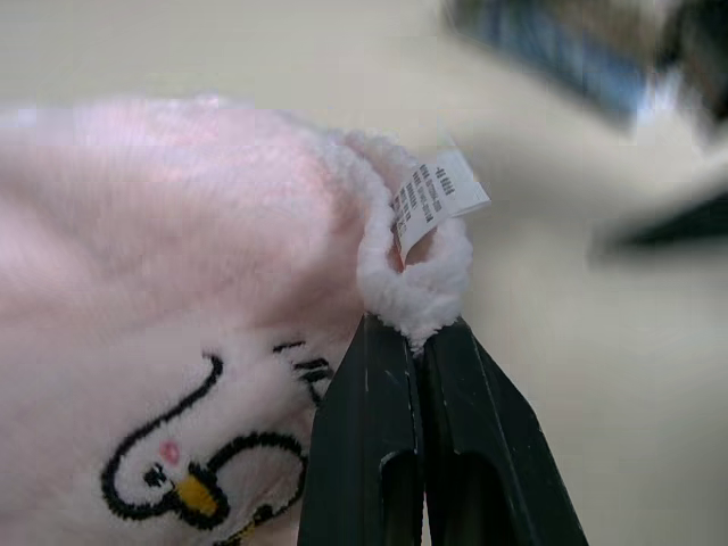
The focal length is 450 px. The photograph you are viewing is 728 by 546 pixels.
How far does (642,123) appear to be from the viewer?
0.305 metres

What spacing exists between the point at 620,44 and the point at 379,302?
0.362 m

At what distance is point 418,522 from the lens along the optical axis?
0.062 m

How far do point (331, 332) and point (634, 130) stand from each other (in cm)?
29.3

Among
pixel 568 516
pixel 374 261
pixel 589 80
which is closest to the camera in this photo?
pixel 568 516

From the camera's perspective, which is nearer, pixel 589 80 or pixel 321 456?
pixel 321 456

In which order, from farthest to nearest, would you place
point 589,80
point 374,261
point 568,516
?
point 589,80 → point 374,261 → point 568,516

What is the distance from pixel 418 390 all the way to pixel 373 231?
3.4cm

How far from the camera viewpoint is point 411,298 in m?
0.075

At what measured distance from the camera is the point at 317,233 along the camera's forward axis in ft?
0.349

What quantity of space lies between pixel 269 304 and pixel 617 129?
0.287 meters

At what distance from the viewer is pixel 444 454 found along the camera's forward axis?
0.061 m

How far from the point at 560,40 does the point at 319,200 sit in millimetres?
343

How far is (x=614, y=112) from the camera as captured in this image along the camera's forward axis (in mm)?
310

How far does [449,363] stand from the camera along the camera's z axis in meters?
0.070

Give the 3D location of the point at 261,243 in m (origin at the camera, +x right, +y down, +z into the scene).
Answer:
(-0.025, -0.007, 0.110)

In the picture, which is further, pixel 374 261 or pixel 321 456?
pixel 374 261

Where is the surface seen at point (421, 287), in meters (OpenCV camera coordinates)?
(0.010, 0.002, 0.077)

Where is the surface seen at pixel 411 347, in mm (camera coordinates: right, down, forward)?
(8, 12, 74)

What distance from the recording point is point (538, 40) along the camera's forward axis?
14.24 inches

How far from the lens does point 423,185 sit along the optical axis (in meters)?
0.096

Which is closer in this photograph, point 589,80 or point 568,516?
point 568,516

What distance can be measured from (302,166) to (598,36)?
1.098ft
